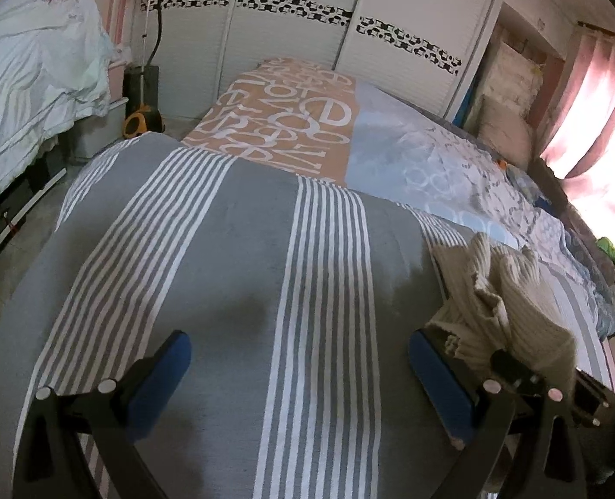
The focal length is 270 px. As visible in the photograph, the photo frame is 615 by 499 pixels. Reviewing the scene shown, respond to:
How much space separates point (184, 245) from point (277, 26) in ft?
7.195

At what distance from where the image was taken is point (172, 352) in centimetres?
8.9

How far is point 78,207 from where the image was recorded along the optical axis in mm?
208

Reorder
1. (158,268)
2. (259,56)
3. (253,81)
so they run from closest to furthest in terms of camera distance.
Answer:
(158,268) → (253,81) → (259,56)

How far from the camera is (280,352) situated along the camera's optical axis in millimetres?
183

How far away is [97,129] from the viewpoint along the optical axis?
4.346 feet

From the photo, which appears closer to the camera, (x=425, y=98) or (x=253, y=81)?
(x=253, y=81)

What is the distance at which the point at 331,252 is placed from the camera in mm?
265

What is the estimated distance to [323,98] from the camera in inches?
40.71

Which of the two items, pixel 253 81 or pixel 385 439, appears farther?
pixel 253 81

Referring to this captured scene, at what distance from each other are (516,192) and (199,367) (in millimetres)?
1538

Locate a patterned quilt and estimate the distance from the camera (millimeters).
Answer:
(281, 112), 958 millimeters

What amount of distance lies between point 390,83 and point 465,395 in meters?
2.318

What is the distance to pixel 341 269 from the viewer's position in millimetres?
254

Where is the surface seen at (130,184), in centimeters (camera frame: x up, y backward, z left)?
(7.7, -25.4, 20.5)

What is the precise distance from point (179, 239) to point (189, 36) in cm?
241.3

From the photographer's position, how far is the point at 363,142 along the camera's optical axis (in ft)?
3.047

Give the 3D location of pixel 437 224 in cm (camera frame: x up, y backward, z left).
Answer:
(4.0, -38.1, -20.4)
